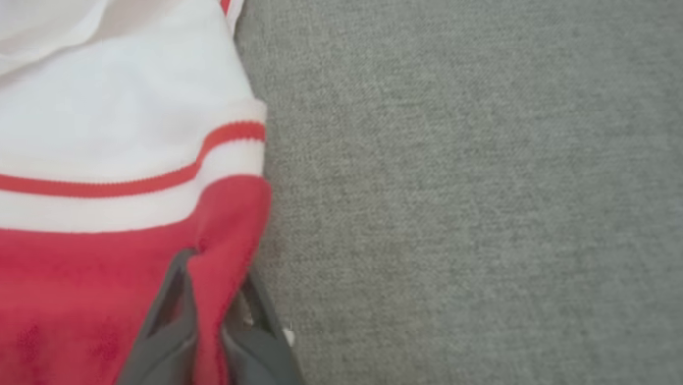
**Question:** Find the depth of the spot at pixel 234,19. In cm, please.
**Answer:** about 15.9 cm

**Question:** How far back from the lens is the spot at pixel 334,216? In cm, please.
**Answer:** about 11.8 cm

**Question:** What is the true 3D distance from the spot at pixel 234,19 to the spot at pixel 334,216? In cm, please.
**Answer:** about 8.1 cm

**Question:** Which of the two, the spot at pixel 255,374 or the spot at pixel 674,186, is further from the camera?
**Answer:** the spot at pixel 674,186

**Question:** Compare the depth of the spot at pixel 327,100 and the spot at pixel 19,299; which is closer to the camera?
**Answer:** the spot at pixel 19,299

